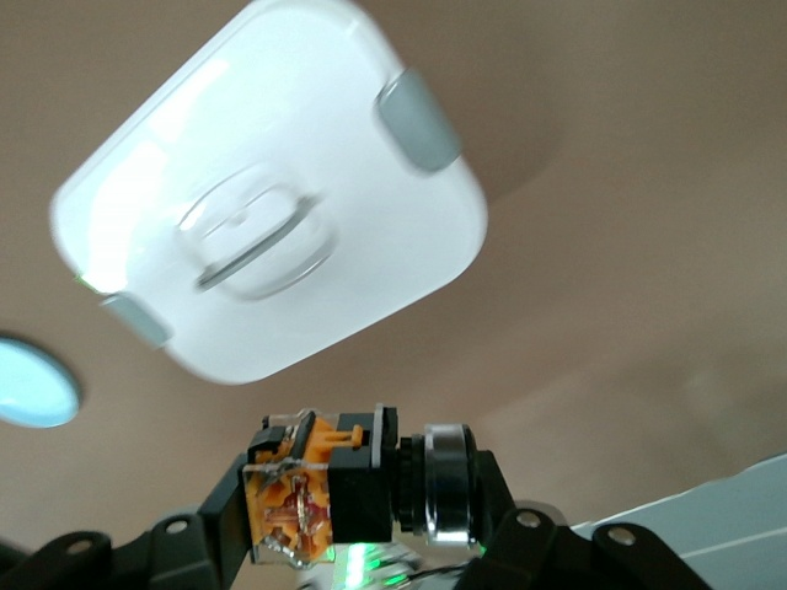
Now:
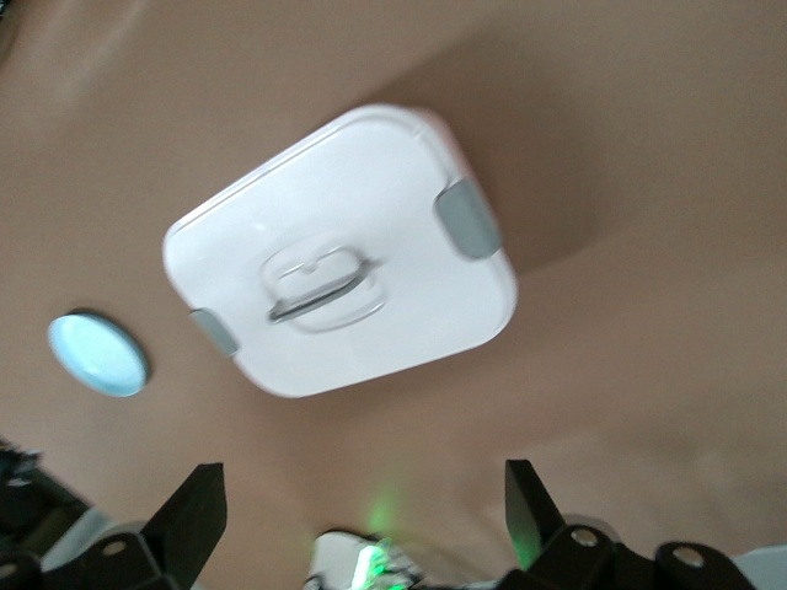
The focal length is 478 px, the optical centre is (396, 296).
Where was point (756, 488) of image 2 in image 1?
[747, 403]
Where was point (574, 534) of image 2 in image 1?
on the gripper
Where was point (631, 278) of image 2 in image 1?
[601, 194]
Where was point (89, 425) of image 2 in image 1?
[21, 468]
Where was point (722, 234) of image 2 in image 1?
[691, 128]
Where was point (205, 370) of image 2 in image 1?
[146, 379]
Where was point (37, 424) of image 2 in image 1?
out of view
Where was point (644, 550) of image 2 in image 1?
[643, 489]
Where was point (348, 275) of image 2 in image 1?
[284, 219]
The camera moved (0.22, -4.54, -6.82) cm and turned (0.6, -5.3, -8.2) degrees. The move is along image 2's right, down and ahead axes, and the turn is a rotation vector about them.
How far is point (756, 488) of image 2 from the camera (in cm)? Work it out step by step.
Same point in image 1: (747, 403)
Lens distortion: small
Corrected for the turn = (747, 403) rotated by (-0.6, 5.3, 8.2) degrees = (800, 473)
Shift in x = 800 - 756 = 44 px
Pixels from centre = 800 - 396 = 404 px
Depth = (focal length × move right - pixels from centre × move ahead) / shift = (478 × 0.22 - 404 × (-6.82)) / 44 = (105.16 - (-2755.28)) / 44 = 2860.44 / 44 = 65.0 cm
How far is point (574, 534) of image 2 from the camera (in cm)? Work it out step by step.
Same point in image 1: it moves with the camera, so can't triangulate
Estimated depth ≈ 10.5 cm
